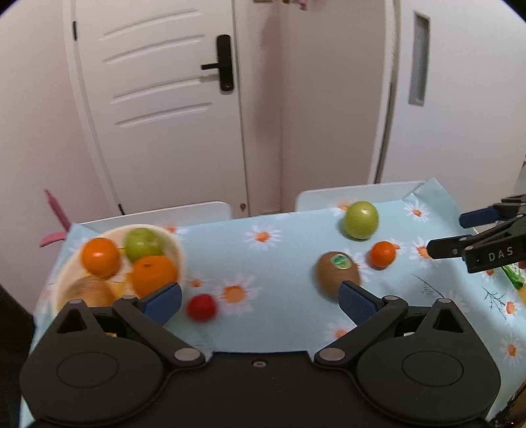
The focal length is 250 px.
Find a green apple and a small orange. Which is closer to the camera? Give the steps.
Green apple: pixel (361, 220), depth ≈ 31.8 cm
Small orange: pixel (382, 254), depth ≈ 28.6 cm
Depths: 28.6 < 31.8
Closer: small orange
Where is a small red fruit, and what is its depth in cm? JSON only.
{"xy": [201, 307], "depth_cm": 24.5}
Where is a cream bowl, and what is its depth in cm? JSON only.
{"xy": [180, 254], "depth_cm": 28.8}
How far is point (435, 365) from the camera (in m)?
0.046
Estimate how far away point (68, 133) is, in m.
0.821
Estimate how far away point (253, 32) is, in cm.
82.6
